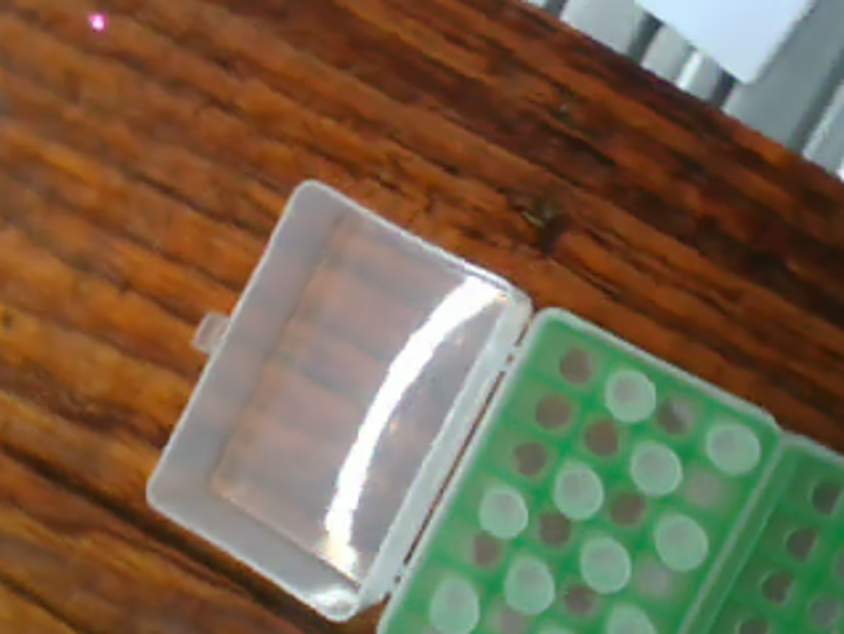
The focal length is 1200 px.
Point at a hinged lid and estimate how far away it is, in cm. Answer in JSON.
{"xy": [370, 335], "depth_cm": 49.7}
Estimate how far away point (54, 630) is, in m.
0.51
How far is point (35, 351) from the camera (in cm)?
49.7
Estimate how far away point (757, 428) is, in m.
0.38
